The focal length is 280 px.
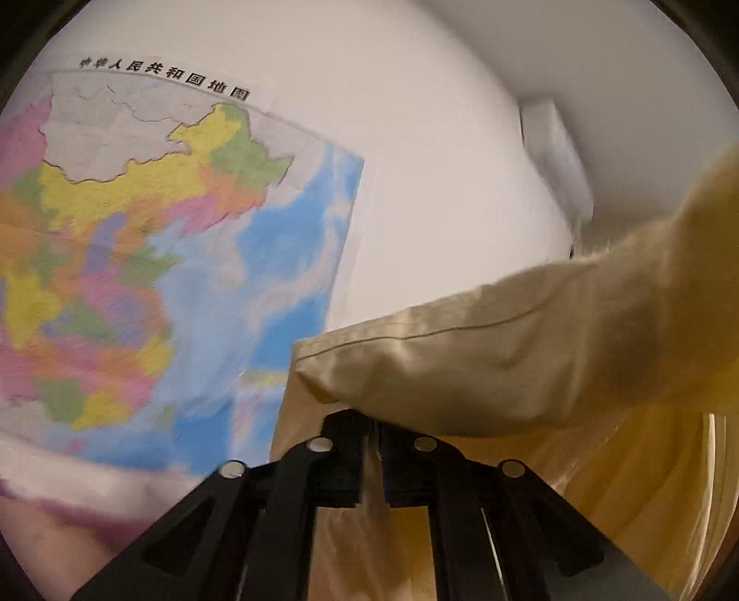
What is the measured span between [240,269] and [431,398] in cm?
23.5

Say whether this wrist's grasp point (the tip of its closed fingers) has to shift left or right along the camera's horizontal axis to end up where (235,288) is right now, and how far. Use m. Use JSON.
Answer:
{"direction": "left", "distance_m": 0.131}

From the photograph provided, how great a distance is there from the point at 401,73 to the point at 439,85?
103 mm

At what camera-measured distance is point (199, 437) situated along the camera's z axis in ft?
0.792

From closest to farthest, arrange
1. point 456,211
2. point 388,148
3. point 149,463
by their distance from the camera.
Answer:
1. point 149,463
2. point 388,148
3. point 456,211

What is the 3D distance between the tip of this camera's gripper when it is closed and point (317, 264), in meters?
0.202

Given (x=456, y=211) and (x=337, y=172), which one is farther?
(x=456, y=211)

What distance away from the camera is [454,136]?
429 millimetres

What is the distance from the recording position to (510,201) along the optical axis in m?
0.548

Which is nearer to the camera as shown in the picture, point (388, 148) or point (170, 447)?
point (170, 447)

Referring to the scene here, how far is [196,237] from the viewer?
0.747 feet

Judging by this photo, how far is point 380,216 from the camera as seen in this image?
34.8 centimetres

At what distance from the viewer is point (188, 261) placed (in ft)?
0.741

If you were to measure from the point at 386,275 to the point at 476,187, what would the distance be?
281 mm

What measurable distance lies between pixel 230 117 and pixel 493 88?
2.253 feet

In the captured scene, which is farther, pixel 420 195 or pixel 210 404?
pixel 420 195

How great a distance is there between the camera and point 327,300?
31.1cm

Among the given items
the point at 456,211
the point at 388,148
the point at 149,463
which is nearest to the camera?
the point at 149,463

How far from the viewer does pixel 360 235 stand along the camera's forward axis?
33.1 centimetres

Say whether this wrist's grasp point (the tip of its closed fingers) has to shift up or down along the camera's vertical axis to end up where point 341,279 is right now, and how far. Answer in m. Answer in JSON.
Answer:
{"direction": "up", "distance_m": 0.073}

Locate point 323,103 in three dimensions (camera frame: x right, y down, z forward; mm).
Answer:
(-60, -264, 285)

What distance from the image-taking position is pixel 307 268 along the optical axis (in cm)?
29.7

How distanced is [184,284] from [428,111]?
1.475ft

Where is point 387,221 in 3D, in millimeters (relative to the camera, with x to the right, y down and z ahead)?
(21, -118, 353)

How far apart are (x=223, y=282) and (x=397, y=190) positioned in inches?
9.90

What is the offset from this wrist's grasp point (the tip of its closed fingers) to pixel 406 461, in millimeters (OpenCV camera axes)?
(10, 7, -58)

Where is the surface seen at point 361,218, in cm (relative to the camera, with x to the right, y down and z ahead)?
(-1.1, -11.3, 33.1)
